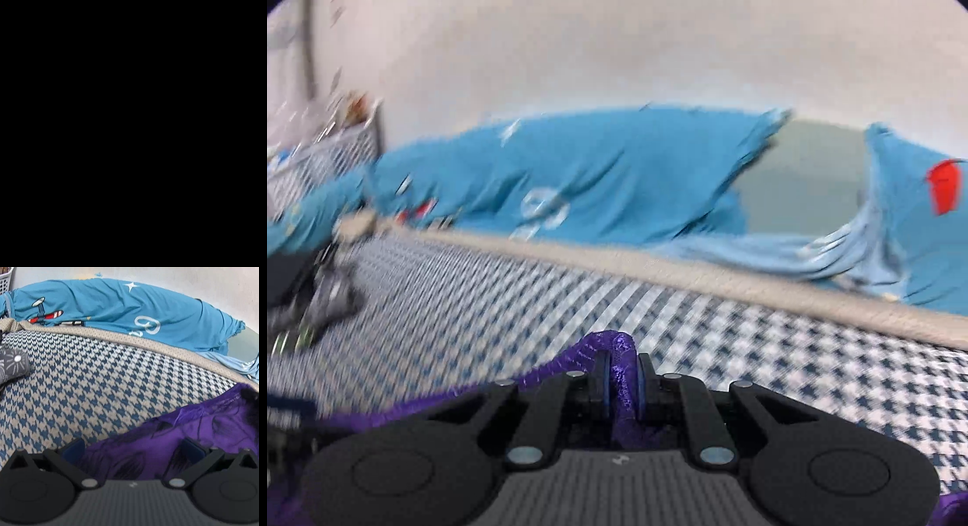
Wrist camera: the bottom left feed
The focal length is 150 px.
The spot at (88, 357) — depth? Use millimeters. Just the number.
329

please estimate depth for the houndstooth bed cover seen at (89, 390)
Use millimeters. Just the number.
267

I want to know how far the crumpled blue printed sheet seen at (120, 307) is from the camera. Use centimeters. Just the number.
36.4

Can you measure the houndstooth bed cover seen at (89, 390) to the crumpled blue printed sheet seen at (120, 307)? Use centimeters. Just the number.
26.3

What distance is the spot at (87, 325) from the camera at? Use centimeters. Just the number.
39.3

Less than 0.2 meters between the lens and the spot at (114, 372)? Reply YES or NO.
NO

